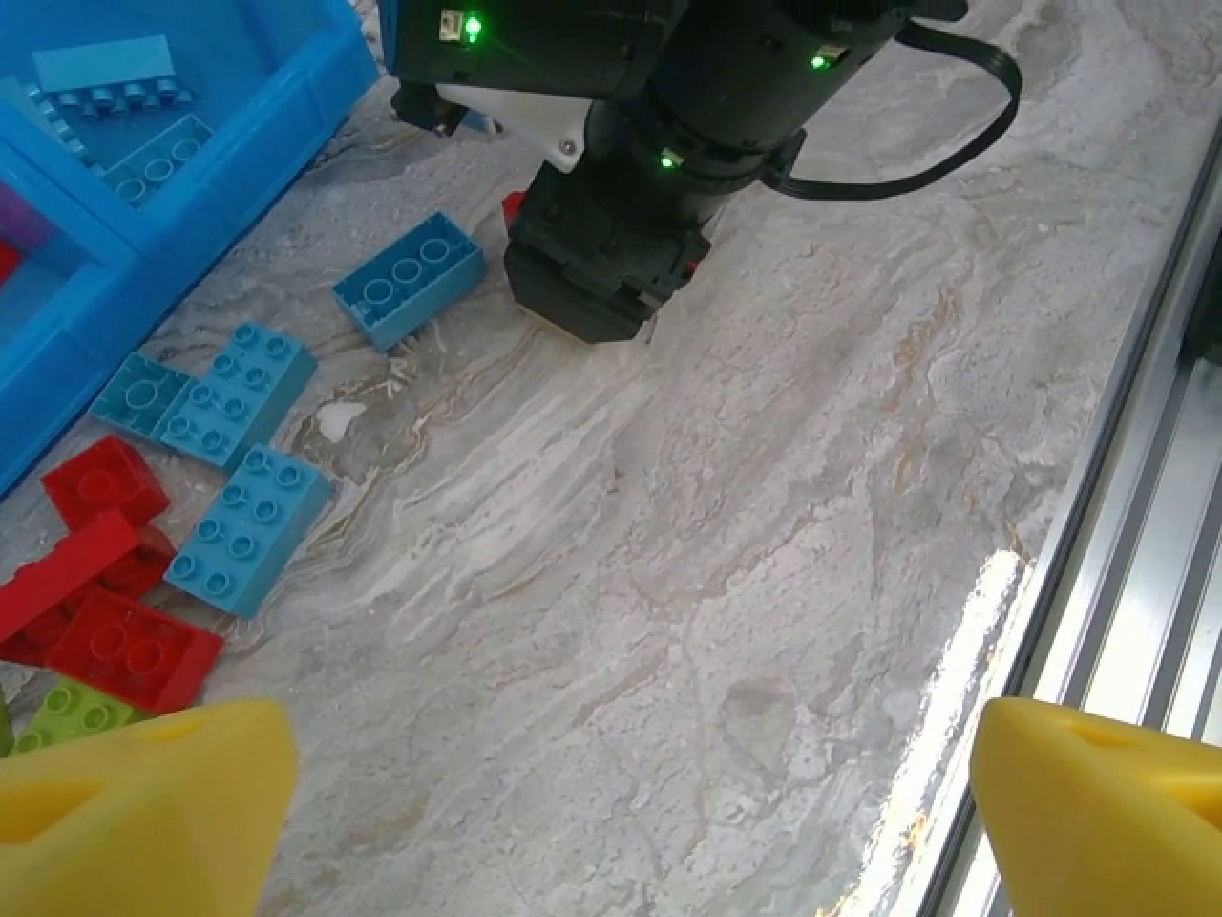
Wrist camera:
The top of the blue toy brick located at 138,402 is 21mm above the work surface.
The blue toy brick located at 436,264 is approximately 37mm in width.
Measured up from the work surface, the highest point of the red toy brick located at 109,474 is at 25mm.
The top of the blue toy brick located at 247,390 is 24mm above the work surface.
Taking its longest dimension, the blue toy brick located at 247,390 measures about 62mm.
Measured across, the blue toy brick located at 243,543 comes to 36mm.
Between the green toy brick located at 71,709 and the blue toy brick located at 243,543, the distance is 80mm.
